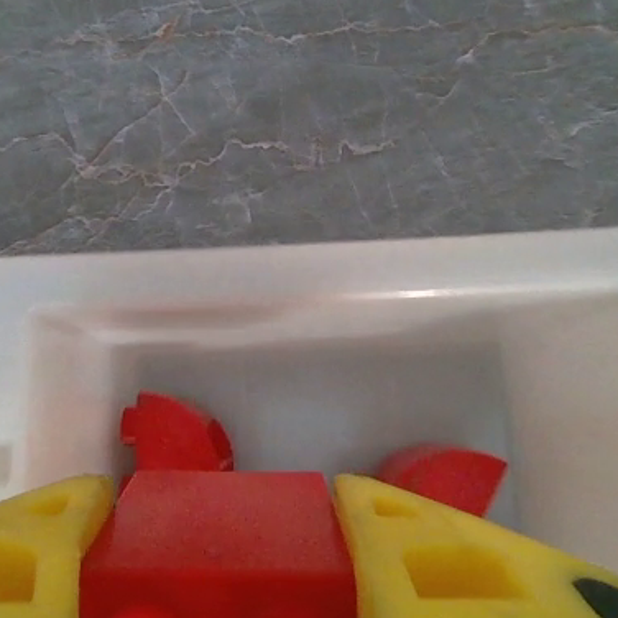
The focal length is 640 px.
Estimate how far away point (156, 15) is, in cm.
21.1
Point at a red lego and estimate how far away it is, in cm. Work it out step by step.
Position in the image: (212, 569)
Edges: (81, 568), (352, 568)
Span in the image = 352 - 81 = 271 px
Actual span: about 2.9 cm
Distance = focal length * actual span / span in the image = 640 * 2.9 / 271 = 6.8 cm
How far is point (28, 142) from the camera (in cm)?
20.6
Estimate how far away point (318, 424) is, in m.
0.174
